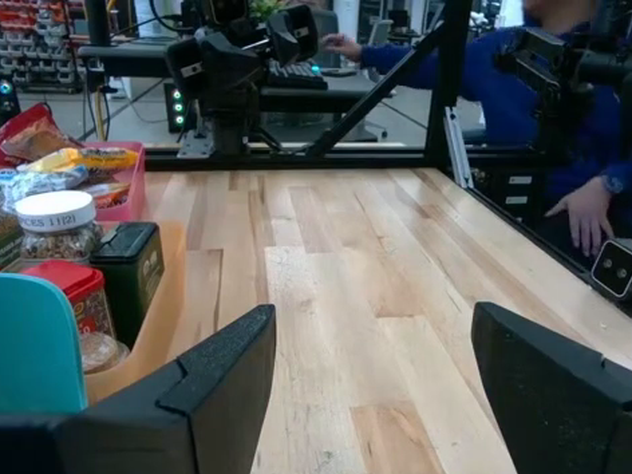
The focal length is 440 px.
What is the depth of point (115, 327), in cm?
29.2
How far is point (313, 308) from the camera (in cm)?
38.2
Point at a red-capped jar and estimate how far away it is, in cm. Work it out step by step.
Location: (75, 279)
Opposite edges: (50, 259), (113, 327)
Apparent size = sqrt((113 - 50)**2 + (327 - 259)**2) = 93 px
Physical size ~ 5.6 cm
Depth = focal length * physical size / apparent size = 440 * 5.6 / 93 = 26.5 cm
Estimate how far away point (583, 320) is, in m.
0.38
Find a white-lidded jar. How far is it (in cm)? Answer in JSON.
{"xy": [55, 213], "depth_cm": 27.3}
